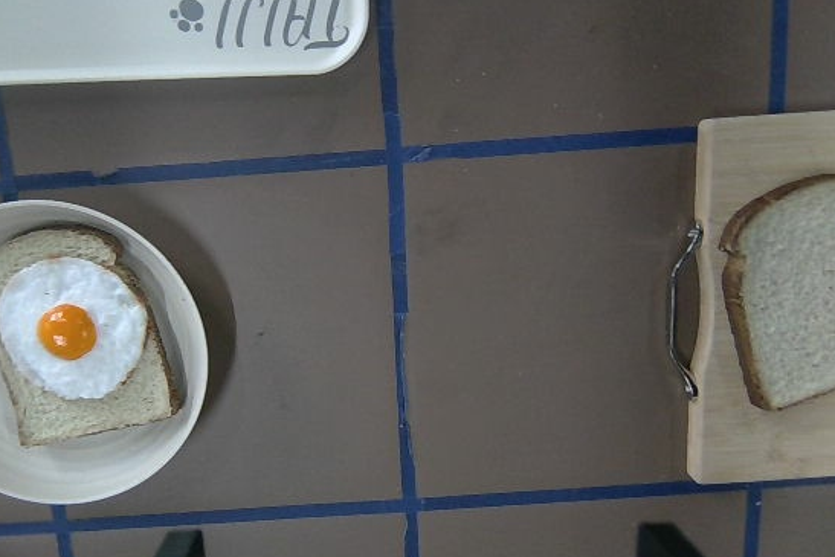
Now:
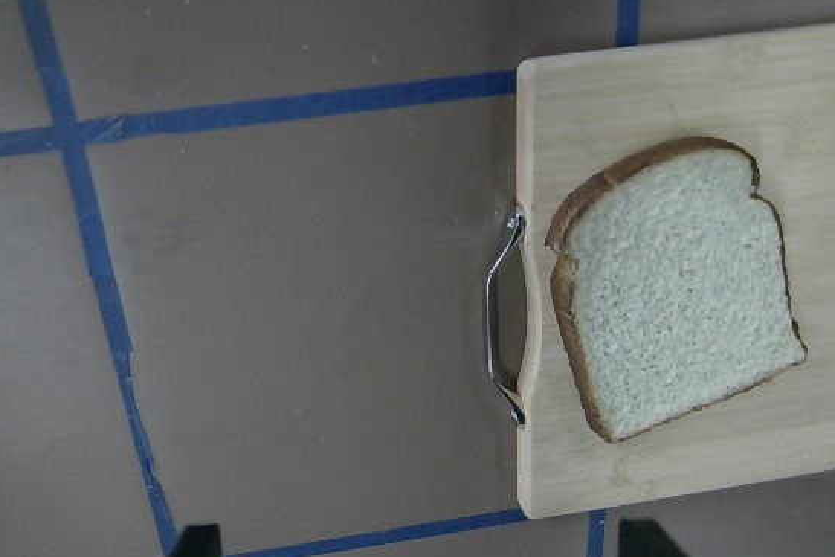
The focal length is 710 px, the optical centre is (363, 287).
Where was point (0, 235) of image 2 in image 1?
[338, 221]
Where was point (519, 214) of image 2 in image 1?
[698, 226]
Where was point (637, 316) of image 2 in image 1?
[790, 305]
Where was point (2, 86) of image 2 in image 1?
[359, 122]
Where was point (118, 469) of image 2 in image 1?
[382, 407]
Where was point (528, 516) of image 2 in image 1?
[698, 482]
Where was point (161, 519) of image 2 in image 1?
[405, 456]
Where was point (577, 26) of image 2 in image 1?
[740, 98]
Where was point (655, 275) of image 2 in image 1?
[804, 273]
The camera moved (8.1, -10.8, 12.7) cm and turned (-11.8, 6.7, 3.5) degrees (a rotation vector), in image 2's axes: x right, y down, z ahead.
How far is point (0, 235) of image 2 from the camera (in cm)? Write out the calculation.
Match in image 1: (338, 221)
Lens distortion: small
Corrected for the turn = (338, 221) rotated by (11.8, -6.7, -3.5) degrees = (242, 71)
Parallax in x = 242 - 0 = 242 px
Pixels from centre = 242 - 363 = -121 px
Depth = (focal length * move right - pixels from centre * move ahead) / parallax = (710 * 8.1 - (-121) * 12.7) / 242 = (5751 - (-1536.7)) / 242 = 7287.7 / 242 = 30.1 cm
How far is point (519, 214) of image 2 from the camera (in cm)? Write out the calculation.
Match in image 1: (698, 226)
Lens distortion: small
Corrected for the turn = (698, 226) rotated by (11.8, -6.7, -3.5) degrees = (604, 62)
Parallax in y = 62 - 214 = -152 px
Pixels from centre = 62 - 287 = -225 px
Depth = (focal length * move down - pixels from centre * move ahead) / parallax = (710 * (-10.8) - (-225) * 12.7) / (-152) = (-7668 - (-2857.5)) / (-152) = -4810.5 / (-152) = 31.6 cm
